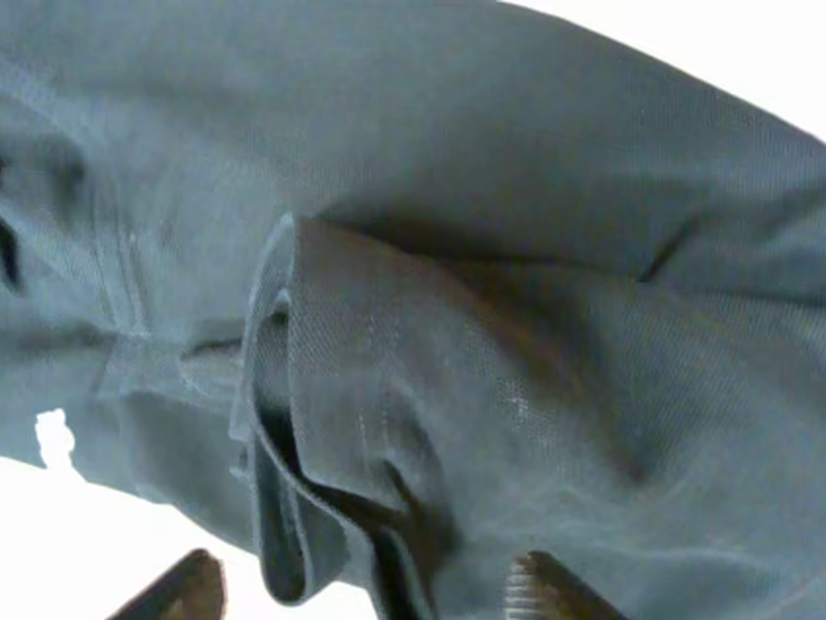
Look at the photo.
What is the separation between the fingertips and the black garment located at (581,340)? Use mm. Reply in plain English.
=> The gap from the gripper tips to the black garment located at (581,340) is around 74 mm.
